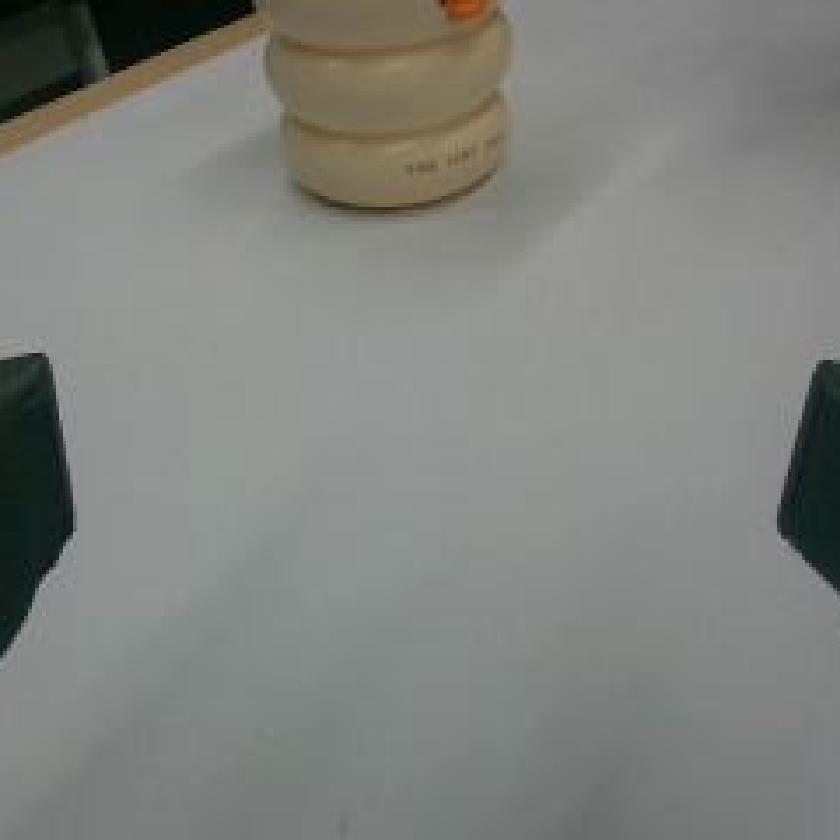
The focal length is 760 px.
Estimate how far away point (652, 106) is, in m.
0.380
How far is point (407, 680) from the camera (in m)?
0.171
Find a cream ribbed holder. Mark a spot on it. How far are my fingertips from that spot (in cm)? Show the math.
Where the fingertips would meet: at (438, 433), depth ~ 11.2 cm
Cream ribbed holder: at (386, 103), depth ~ 28.8 cm
Ahead = object depth - fingertip depth = 28.8 - 11.2 = 17.6 cm
Right of the fingertips ~ -0.4 cm
Down from the fingertips ~ -12.2 cm
Total distance = sqrt(ahead**2 + right**2 + down**2) = sqrt(17.6**2 + (-0.4)**2 + (-12.2)**2) = 21.4 cm
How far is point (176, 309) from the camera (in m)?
0.289
